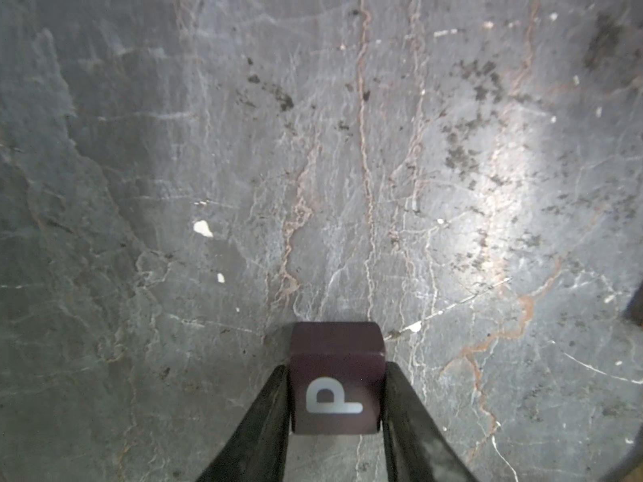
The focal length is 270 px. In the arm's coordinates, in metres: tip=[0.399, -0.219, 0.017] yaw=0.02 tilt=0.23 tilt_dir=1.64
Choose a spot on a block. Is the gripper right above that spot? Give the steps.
Block: pixel (337, 350)
Where the gripper would land: (335, 382)
Offset right in the picture ≈ 0.001 m
Offset up in the picture ≈ 0.019 m
Picture right, in the arm's axes = (cos(yaw), sin(yaw)) = (cos(0.02), sin(0.02)) = (1.000, 0.020)
Picture up, in the arm's axes = (-sin(yaw), cos(yaw)) = (-0.020, 1.000)
Move = offset right × picture right + offset up × picture up = 0.001 × (1.000, 0.020) + 0.019 × (-0.020, 1.000) = (0.001, 0.019) m
Goal = tip + move = (0.399, -0.219) + (0.001, 0.019) = (0.400, -0.200) m
Distance to move = √(0.001² + 0.019²) = 0.019 m
Lined up (within 0.02 m)? 0.019 < 0.02, so yes
